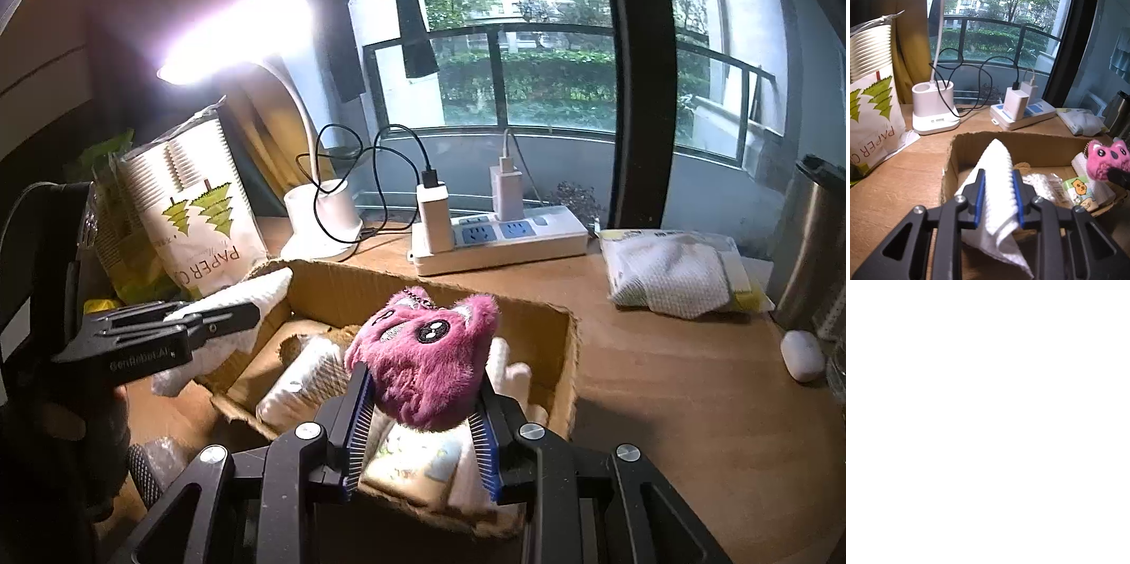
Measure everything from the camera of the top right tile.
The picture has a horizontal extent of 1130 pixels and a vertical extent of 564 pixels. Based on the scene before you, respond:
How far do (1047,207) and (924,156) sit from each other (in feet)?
0.680

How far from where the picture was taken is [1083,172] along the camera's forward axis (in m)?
0.190

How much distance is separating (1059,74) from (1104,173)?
0.409 metres

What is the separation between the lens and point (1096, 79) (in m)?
1.487

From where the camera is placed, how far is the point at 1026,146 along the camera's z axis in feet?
0.660

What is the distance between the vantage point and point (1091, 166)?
0.128m

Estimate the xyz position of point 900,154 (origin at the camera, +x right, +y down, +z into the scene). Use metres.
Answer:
(-0.159, 0.026, 0.206)

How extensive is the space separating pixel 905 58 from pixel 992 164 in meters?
0.287

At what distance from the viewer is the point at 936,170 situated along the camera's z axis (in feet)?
0.657

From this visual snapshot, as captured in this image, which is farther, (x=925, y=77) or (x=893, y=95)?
(x=925, y=77)

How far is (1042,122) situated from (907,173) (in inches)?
13.07

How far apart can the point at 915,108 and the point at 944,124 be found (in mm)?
79

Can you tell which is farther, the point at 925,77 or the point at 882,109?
the point at 925,77

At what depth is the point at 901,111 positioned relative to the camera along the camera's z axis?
288mm

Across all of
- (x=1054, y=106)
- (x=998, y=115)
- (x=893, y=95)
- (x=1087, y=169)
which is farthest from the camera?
(x=1054, y=106)

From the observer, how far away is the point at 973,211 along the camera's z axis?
7.3 centimetres

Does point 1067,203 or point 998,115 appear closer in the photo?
point 1067,203

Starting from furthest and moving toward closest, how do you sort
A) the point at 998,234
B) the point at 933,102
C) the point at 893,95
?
the point at 933,102, the point at 893,95, the point at 998,234

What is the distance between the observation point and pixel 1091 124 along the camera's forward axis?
0.324 meters

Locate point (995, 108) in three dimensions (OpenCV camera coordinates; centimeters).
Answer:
(1.3, -7.3, 31.1)

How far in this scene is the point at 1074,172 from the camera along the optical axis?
228 millimetres

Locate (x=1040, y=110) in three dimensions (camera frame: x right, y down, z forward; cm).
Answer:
(13.4, -7.9, 34.0)
